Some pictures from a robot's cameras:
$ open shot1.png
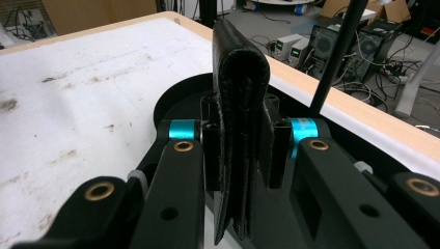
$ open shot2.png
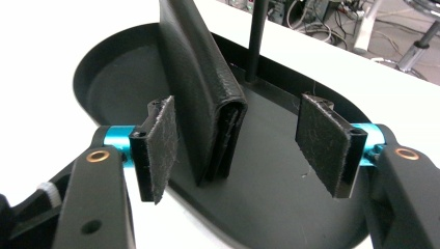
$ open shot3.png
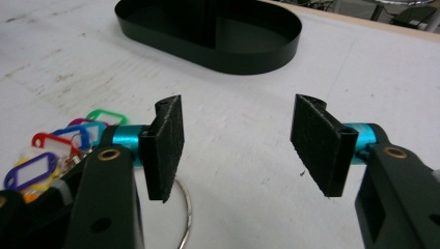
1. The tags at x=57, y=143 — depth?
Approx. 19.1 centimetres.
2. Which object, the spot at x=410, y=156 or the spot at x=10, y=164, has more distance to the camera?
The spot at x=10, y=164.
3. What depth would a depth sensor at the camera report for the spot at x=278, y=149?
Approx. 19.7 centimetres.
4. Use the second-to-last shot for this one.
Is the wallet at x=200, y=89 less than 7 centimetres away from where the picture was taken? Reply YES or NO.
NO.
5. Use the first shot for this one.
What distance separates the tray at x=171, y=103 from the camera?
Approx. 29.3 centimetres.
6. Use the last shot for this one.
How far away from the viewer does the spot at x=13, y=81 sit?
Approx. 27.8 centimetres.
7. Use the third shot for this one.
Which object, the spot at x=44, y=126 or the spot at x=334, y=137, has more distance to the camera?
The spot at x=44, y=126.
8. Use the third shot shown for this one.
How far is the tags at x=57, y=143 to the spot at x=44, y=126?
Approx. 5.3 centimetres.
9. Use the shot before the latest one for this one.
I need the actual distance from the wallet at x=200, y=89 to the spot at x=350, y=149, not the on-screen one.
Approx. 8.4 centimetres.
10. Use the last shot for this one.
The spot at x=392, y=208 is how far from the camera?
Approx. 5.7 centimetres.
